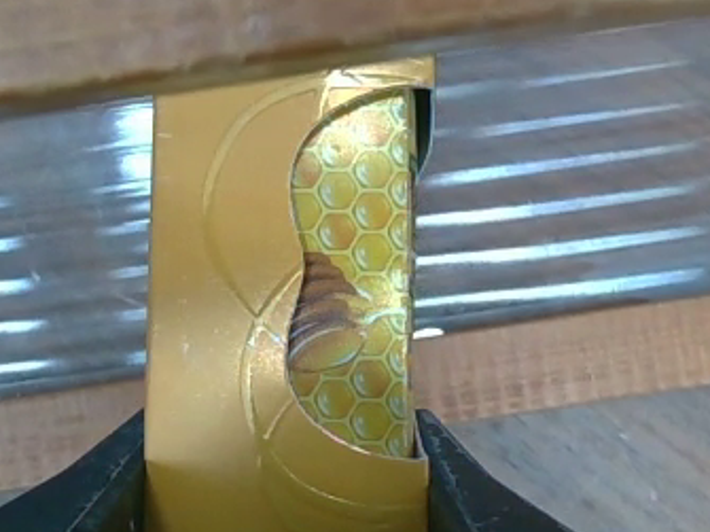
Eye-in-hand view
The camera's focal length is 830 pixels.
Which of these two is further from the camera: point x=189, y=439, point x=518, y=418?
Point x=518, y=418
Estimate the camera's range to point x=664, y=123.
0.197 m
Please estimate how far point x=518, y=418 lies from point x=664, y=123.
0.078 m
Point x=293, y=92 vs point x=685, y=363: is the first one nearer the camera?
Yes
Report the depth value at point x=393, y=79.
0.114 m
